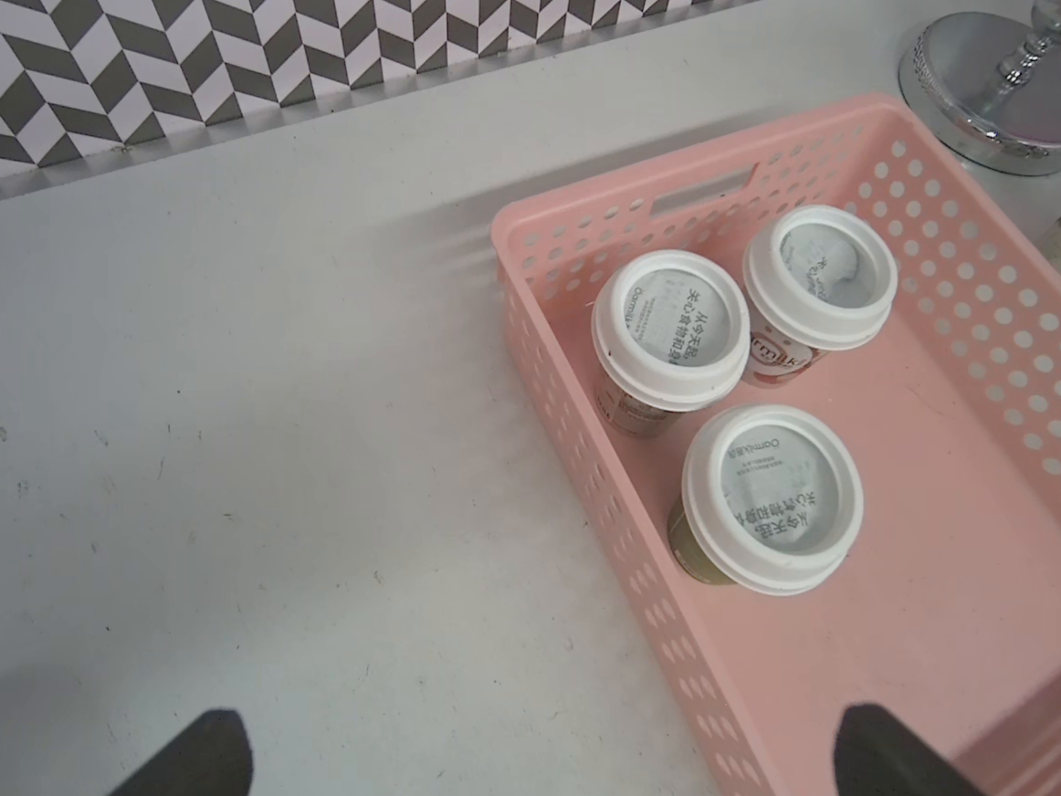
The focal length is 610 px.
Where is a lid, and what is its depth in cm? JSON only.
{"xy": [669, 309], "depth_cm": 28.6}
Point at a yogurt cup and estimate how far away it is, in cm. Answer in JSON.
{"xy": [821, 268], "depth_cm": 31.2}
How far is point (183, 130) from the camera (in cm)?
40.8
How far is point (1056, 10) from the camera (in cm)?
43.4
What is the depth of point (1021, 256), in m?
0.319
